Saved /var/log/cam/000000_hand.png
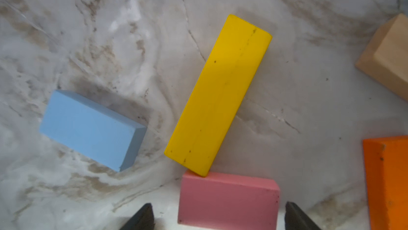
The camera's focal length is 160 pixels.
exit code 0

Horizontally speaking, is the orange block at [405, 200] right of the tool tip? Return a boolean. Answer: True
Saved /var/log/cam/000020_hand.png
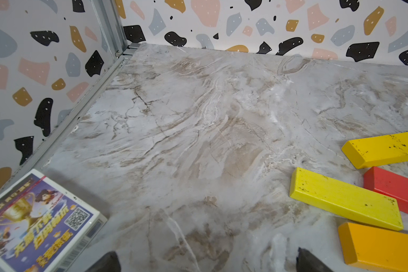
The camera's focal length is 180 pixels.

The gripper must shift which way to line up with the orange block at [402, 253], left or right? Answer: right
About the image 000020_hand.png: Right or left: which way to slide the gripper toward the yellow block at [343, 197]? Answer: right
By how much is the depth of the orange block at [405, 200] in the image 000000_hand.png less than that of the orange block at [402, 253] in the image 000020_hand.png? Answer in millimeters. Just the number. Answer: 47
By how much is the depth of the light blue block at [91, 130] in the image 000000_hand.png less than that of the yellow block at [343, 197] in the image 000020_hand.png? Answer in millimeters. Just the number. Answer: 64
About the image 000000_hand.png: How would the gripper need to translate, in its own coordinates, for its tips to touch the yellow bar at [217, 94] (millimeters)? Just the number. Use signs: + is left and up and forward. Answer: +2, +55, +32
